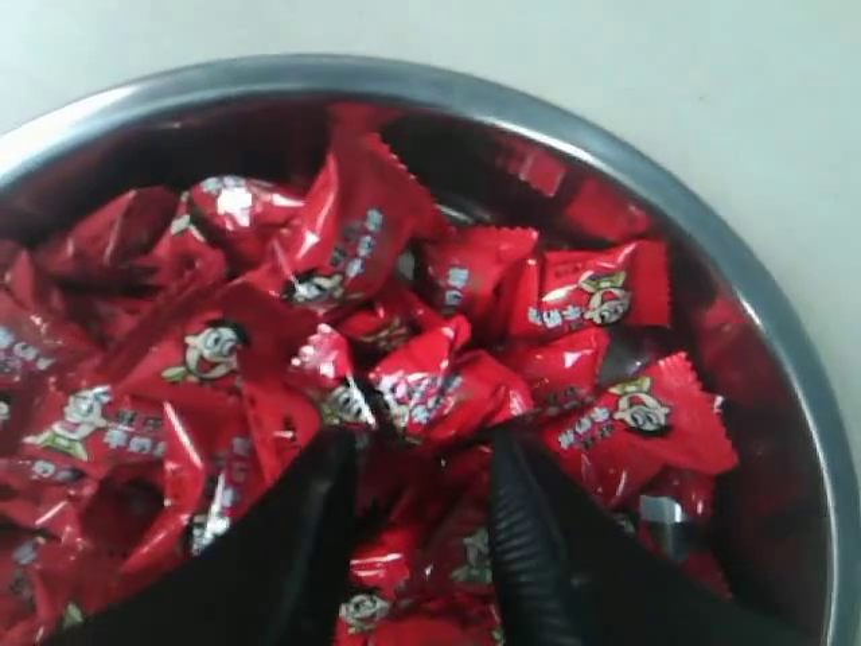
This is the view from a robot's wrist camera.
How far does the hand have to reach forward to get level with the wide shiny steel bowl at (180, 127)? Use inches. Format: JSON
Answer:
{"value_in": 1.2}
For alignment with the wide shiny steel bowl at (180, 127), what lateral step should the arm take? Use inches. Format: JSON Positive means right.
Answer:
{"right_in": -1.8}
